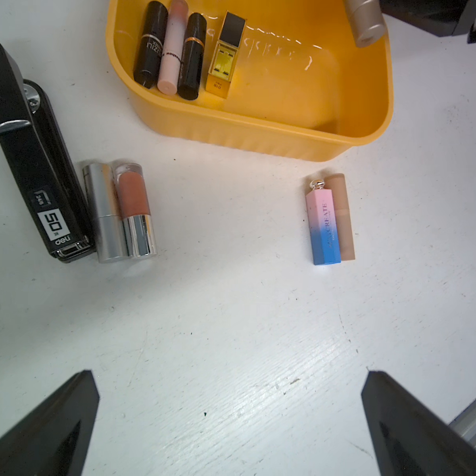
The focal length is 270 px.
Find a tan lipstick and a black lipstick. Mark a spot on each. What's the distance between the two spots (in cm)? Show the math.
Tan lipstick: pixel (346, 218), depth ≈ 26.5 cm
Black lipstick: pixel (149, 42), depth ≈ 24.2 cm
Offset across the image ≈ 23.9 cm
Depth offset = 26.5 − 24.2 = 2.3 cm
Distance = √(offset across the image² + depth offset²) = √(23.9² + 2.3²) = 24.0 cm
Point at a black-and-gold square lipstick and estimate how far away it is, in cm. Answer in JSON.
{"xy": [223, 56], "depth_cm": 25.6}
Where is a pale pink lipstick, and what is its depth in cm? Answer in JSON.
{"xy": [172, 48], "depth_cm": 24.8}
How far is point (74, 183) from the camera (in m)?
0.22
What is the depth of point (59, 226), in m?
0.19
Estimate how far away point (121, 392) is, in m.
0.21
